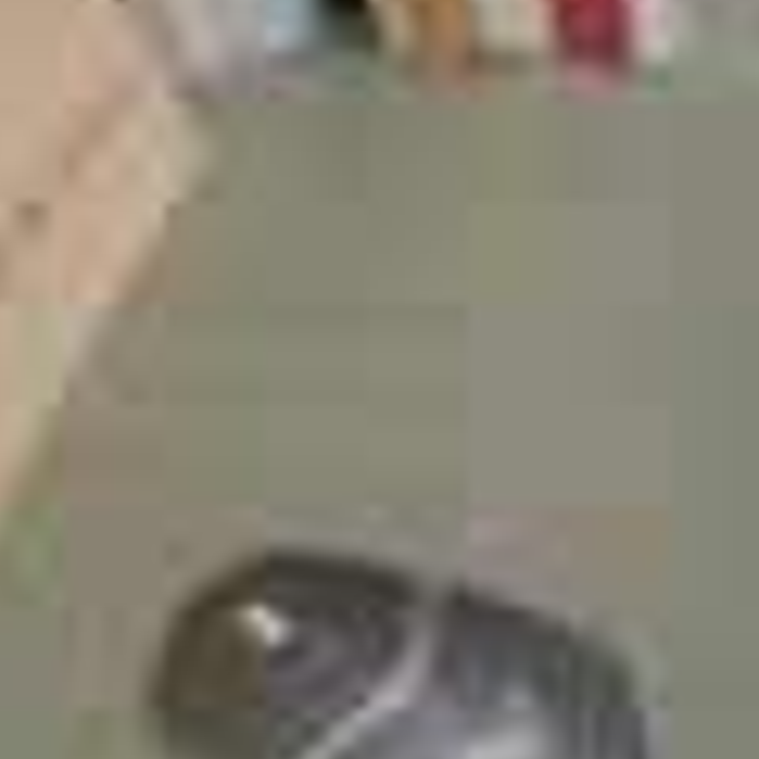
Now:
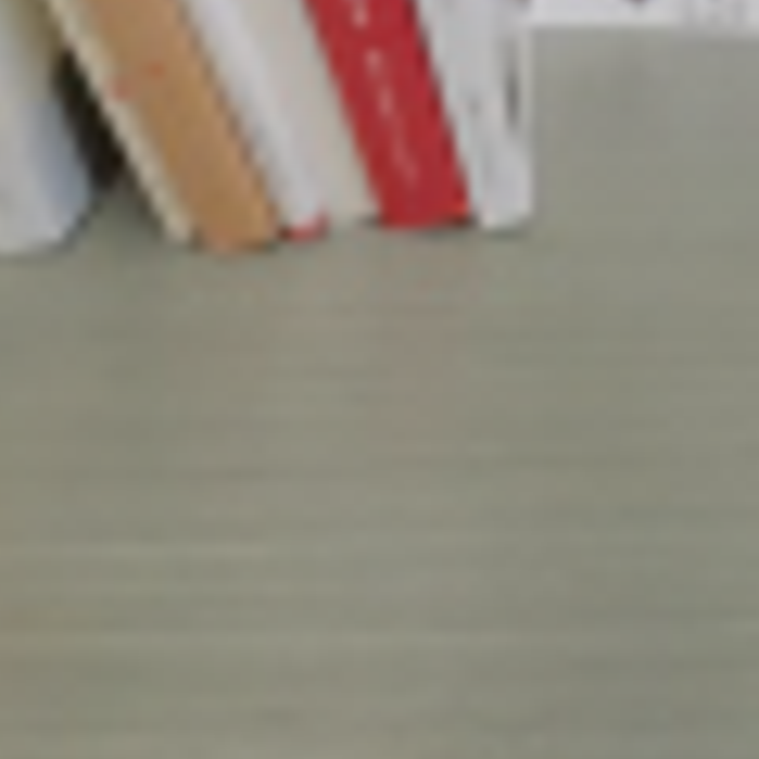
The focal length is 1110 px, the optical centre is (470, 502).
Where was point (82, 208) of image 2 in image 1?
[318, 27]
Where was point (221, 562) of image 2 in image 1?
[425, 251]
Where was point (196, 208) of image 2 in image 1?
[415, 28]
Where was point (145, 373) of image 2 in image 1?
[368, 137]
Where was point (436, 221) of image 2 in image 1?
[605, 57]
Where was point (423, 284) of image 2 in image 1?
[591, 98]
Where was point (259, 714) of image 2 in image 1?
[449, 341]
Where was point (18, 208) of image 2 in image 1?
[269, 18]
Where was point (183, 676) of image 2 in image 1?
[391, 316]
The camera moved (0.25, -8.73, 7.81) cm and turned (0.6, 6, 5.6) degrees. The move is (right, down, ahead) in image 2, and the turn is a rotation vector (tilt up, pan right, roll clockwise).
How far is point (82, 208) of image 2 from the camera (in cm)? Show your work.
Match in image 1: (318, 27)
Lens distortion: too large to triangulate
Estimated depth ≈ 35.8 cm
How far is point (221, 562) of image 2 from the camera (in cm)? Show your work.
Match in image 1: (425, 251)
Lens distortion: small
Without the rotation = (425, 251) rotated by (-0.6, -6, -5.6) degrees = (284, 272)
Shift in y = 272 - 562 = -290 px
Pixels from centre = 272 - 502 = -230 px
Depth = (focal length * move down - pixels from centre * move ahead) / shift = (1110 * (-8.73) - (-230) * 7.81) / (-290) = (-9690.3 - (-1796.3)) / (-290) = -7894 / (-290) = 27.2 cm
